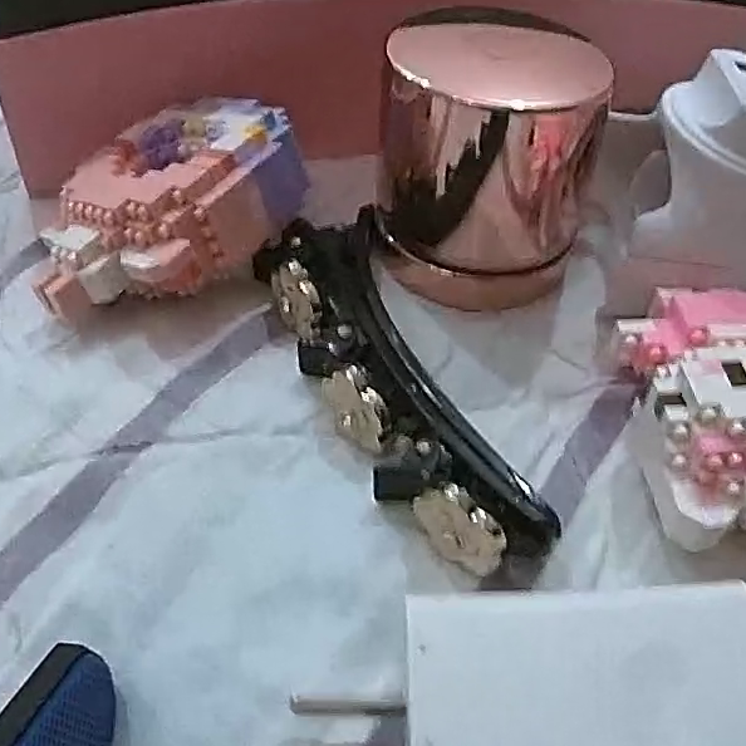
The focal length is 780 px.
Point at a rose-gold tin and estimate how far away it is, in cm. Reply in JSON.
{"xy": [492, 98], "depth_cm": 12.7}
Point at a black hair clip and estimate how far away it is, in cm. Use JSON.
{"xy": [479, 513], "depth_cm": 11.8}
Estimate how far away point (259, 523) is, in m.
0.12
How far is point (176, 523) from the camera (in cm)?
12.3
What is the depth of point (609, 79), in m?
0.14
